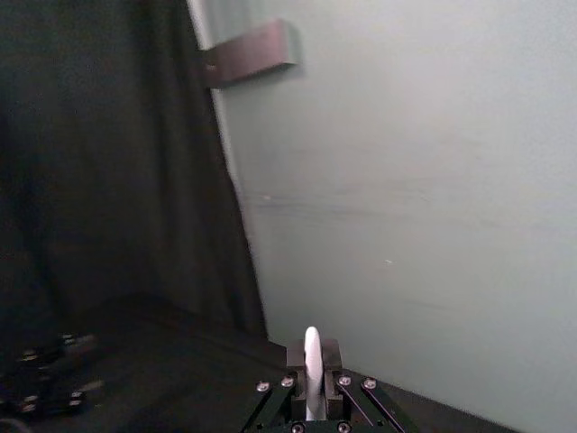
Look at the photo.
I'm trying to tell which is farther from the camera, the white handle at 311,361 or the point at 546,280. the point at 546,280
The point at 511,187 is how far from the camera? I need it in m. approximately 0.577 m
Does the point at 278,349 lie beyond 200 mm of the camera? yes
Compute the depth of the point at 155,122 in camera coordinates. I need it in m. approximately 0.870 m
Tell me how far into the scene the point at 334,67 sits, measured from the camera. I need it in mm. approximately 705 mm
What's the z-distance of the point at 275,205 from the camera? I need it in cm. approximately 91.7 cm
